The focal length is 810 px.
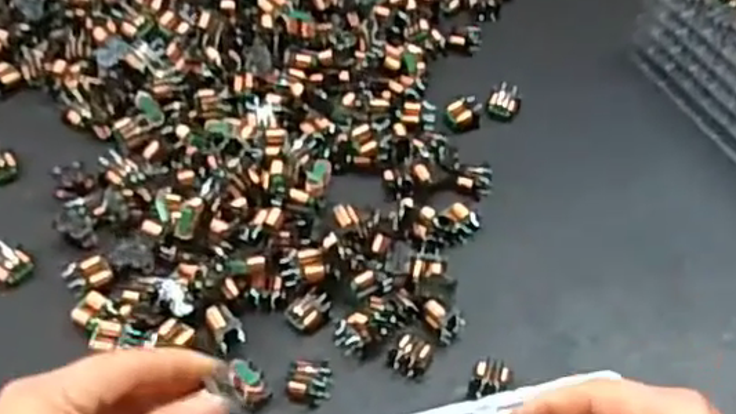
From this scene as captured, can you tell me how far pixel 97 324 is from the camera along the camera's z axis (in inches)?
16.99

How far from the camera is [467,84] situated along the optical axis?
1.888 ft

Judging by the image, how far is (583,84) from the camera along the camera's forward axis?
1.846 ft

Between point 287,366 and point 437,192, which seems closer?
point 287,366

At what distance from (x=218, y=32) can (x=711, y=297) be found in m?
0.353

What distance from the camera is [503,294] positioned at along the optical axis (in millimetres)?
464

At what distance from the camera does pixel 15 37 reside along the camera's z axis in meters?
0.556

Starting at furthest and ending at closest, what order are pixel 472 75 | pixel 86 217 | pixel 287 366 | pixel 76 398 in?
pixel 472 75 → pixel 86 217 → pixel 287 366 → pixel 76 398

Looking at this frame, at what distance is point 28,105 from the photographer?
55.0 centimetres

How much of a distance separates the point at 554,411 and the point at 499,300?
14.0 cm

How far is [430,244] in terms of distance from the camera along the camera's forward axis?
0.472 m

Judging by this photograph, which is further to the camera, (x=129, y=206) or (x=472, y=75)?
(x=472, y=75)

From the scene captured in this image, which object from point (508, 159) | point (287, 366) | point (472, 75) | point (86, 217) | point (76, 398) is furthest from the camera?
point (472, 75)

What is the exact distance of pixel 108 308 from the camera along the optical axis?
0.444 m

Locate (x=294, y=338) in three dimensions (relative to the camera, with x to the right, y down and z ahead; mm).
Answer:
(-39, 72, 446)

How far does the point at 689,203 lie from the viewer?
507 mm

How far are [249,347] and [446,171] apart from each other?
0.163 metres

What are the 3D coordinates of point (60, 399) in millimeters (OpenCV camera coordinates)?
(-109, 69, 298)

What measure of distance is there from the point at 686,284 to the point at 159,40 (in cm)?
36.3

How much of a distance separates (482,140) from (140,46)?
226 millimetres

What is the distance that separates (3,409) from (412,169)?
0.886ft

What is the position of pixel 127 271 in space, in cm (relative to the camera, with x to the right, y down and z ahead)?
(-12.9, 3.6, 45.6)

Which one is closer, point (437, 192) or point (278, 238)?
point (278, 238)
